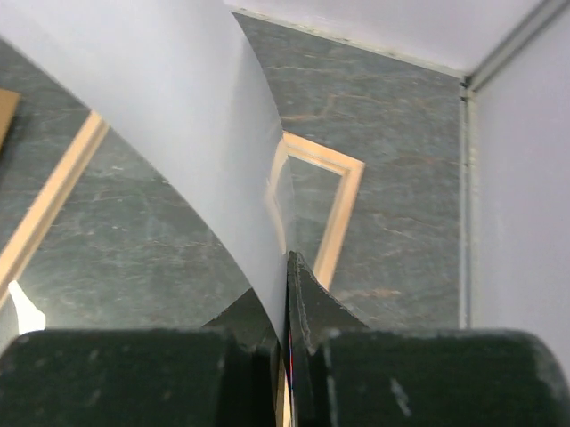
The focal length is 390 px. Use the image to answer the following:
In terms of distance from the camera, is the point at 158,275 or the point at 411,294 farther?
the point at 411,294

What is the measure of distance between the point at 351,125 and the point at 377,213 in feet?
0.440

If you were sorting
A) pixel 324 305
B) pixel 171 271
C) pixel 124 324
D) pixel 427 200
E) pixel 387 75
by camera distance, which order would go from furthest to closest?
pixel 387 75 → pixel 427 200 → pixel 171 271 → pixel 124 324 → pixel 324 305

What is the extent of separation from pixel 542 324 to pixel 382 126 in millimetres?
320

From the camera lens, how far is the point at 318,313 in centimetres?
8.5

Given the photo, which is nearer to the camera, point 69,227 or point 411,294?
point 69,227

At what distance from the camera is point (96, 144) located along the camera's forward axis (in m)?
0.467

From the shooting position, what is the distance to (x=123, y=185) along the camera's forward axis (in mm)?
459

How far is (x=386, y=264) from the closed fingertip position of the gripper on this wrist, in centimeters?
36.5

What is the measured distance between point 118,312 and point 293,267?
0.356 metres

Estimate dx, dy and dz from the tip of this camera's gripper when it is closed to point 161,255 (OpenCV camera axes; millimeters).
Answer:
(-142, 31, 292)

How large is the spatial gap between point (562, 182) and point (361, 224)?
0.772 feet

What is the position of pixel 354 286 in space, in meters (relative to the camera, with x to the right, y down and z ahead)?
(0.085, 0.089, 0.471)

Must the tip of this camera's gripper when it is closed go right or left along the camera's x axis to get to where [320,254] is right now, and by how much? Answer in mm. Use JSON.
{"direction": "right", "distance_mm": 42}

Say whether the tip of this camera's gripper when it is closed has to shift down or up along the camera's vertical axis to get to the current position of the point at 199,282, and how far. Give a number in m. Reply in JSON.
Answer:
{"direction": "down", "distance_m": 0.061}

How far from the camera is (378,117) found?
0.560 meters

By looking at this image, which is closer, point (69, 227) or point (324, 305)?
point (324, 305)

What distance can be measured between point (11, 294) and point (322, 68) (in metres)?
0.485

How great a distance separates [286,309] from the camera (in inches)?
3.65

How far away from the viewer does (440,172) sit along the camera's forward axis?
0.550m

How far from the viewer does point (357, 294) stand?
1.538 ft

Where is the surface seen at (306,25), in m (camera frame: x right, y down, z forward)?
(0.034, -0.290, 0.590)

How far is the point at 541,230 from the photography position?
448 millimetres

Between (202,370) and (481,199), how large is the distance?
59.7cm

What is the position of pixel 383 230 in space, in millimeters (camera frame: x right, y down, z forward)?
(130, 23, 503)

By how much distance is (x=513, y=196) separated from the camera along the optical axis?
509 millimetres

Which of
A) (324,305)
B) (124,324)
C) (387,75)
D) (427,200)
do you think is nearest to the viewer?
(324,305)
